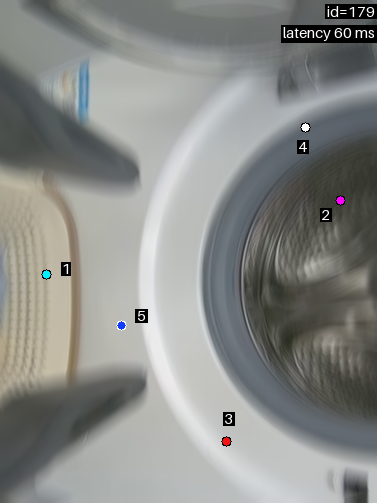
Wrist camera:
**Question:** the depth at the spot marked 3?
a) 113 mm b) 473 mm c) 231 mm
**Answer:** b

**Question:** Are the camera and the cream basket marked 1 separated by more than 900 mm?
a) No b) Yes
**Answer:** a

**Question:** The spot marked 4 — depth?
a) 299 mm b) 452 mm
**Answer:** b

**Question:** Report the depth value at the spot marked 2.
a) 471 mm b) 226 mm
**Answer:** a

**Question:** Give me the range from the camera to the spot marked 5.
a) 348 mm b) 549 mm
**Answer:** b

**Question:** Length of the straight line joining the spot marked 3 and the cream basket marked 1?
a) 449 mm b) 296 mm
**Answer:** b

